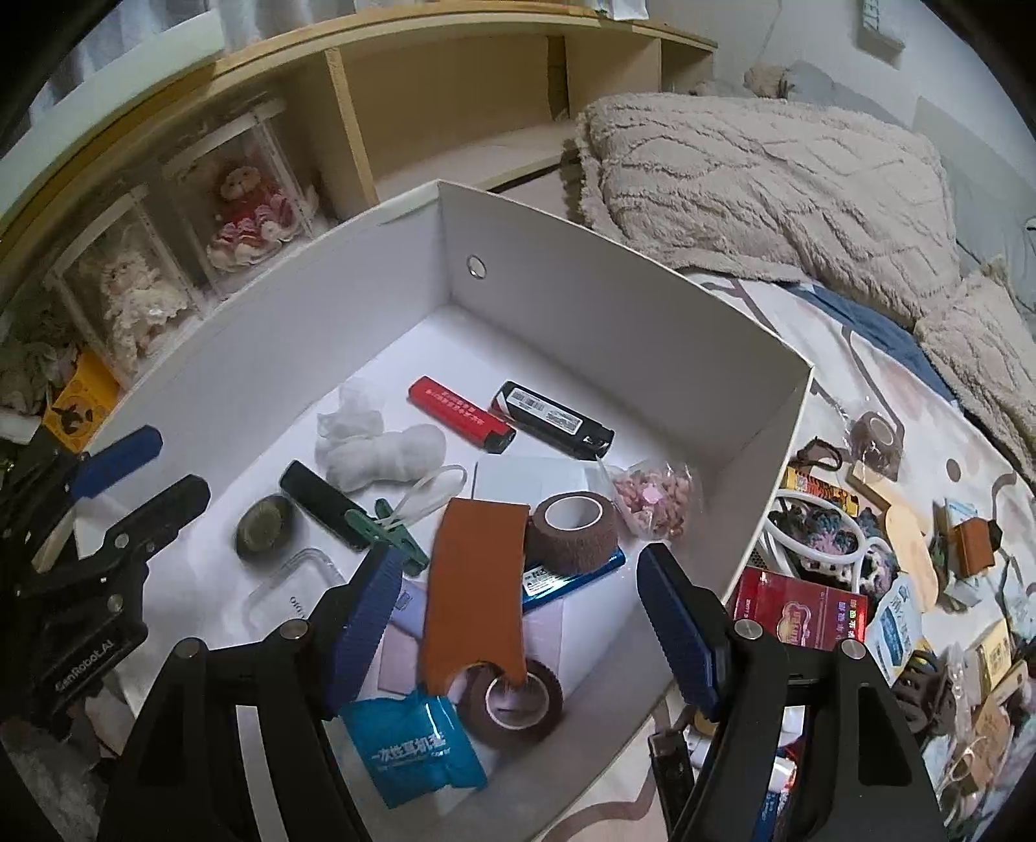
**Question:** Not the pixel distance, the real one: how far is the blue packet seen at (x=412, y=743) from the red packet seen at (x=800, y=612) in centimeters?
**Answer:** 20.0 cm

**Question:** How wide does the hand have to open to take the brown bandage roll seen at (x=574, y=530) in centimeters?
**Answer:** 4.6 cm

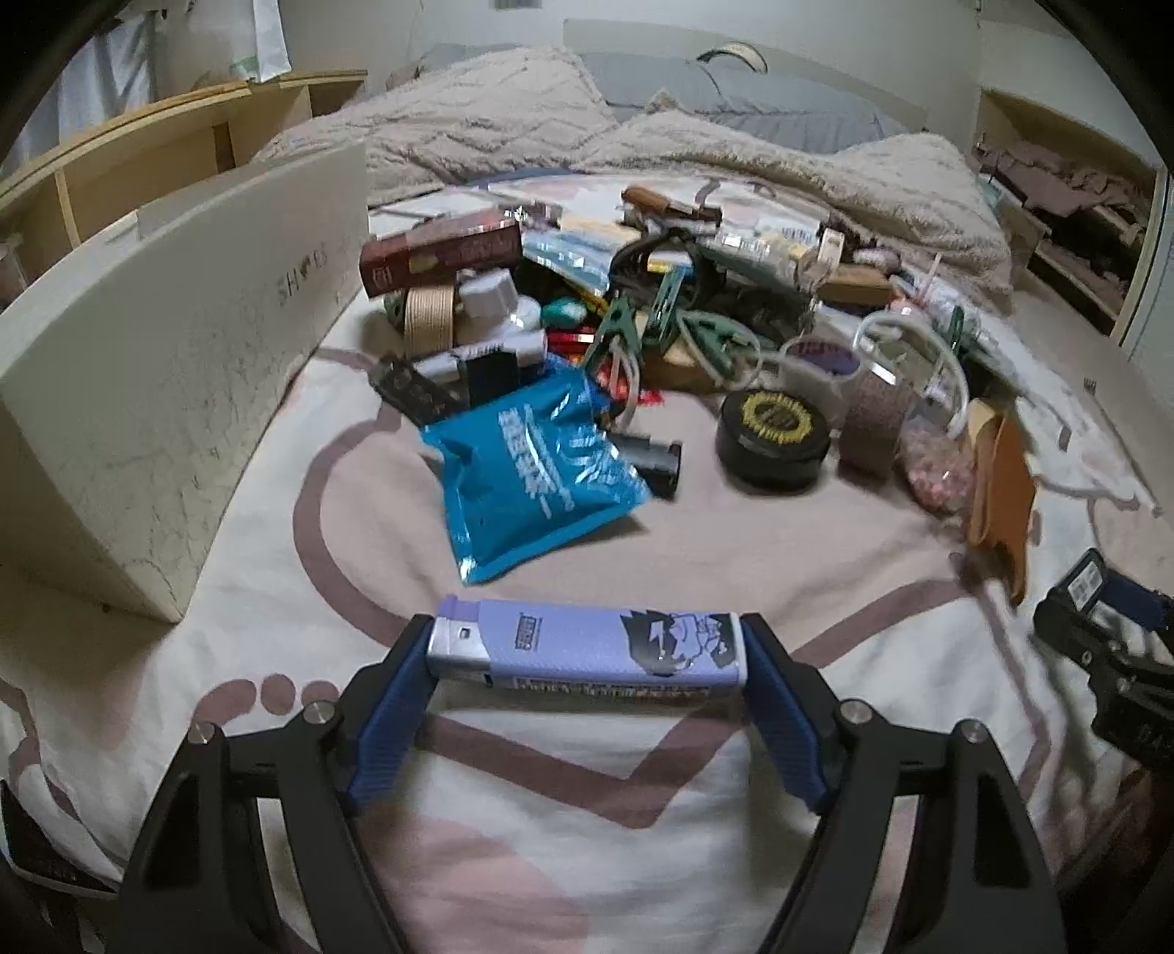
**Question:** Not the pixel distance, the real one: how far is the purple lighter seen at (x=585, y=650) from the blue packet seen at (x=532, y=472) in centimeters?
**Answer:** 6.6 cm

**Question:** How wide does the hand have to open to take the blue packet seen at (x=532, y=472) in centimeters?
**Answer:** 6.1 cm

